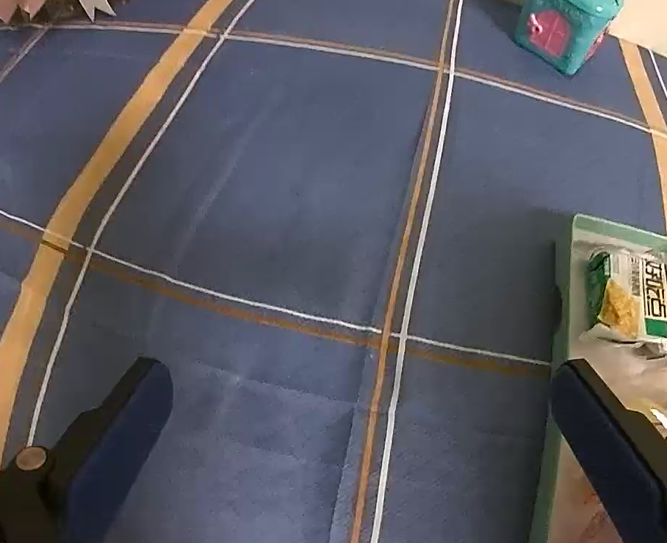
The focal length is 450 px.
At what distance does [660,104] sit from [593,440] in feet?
1.377

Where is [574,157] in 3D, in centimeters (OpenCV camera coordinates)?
(18.4, -8.5, 30.1)

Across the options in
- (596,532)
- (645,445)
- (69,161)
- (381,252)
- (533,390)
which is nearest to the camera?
(645,445)

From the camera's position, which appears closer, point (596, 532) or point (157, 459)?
point (596, 532)

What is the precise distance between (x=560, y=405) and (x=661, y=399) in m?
0.128

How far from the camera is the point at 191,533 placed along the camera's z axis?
19.5cm

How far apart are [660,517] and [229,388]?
8.19 inches

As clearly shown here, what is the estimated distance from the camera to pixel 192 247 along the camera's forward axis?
0.870ft

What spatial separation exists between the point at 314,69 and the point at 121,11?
244 mm

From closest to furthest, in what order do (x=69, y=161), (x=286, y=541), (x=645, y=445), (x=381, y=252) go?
(x=645, y=445) < (x=286, y=541) < (x=381, y=252) < (x=69, y=161)

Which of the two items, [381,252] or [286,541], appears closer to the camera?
[286,541]

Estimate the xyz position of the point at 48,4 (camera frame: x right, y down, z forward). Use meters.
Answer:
(-0.330, -0.289, 0.367)

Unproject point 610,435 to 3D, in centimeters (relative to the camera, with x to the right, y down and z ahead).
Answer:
(5.6, 3.5, 7.6)

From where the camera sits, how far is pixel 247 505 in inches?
7.98

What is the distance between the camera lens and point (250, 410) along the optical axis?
22.5 centimetres

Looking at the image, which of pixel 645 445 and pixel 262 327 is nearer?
pixel 645 445

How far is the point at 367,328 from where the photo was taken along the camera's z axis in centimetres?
24.6

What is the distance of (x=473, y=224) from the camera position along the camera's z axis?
274 millimetres

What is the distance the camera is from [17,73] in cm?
34.3

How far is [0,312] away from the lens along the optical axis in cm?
24.0

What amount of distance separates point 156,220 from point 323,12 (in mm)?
253

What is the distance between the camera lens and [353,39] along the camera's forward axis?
0.352 metres

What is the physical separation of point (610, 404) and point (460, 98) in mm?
294
